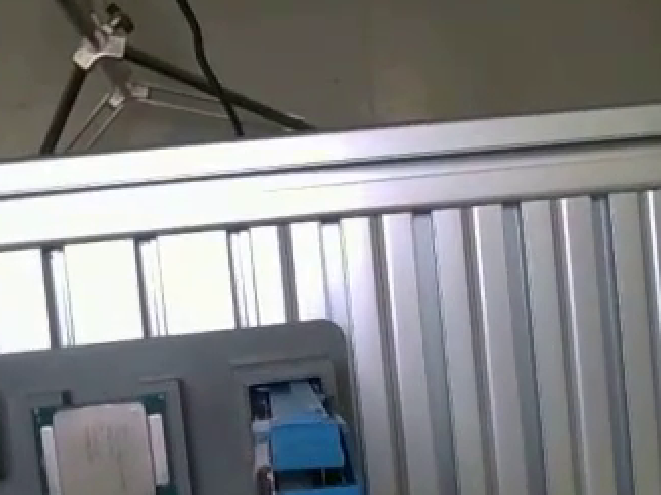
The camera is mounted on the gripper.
Prompt: So how far is the spot at pixel x=85, y=281 from the disk at pixel x=308, y=481?
1. 181 millimetres
2. 308 millimetres
3. 890 millimetres
4. 524 millimetres
Response: 1

Prompt: What's the camera's distance to the disk at pixel x=308, y=481?
1. 311 millimetres
2. 113 millimetres
3. 187 millimetres
Response: 3

Prompt: Give me the depth of the spot at pixel x=100, y=194.
1. 601 millimetres
2. 108 millimetres
3. 192 millimetres
4. 339 millimetres
Response: 4

Prompt: Distance of the small square silver chip at pixel x=108, y=455 from the lens?
1. 478 millimetres
2. 309 millimetres
Response: 2

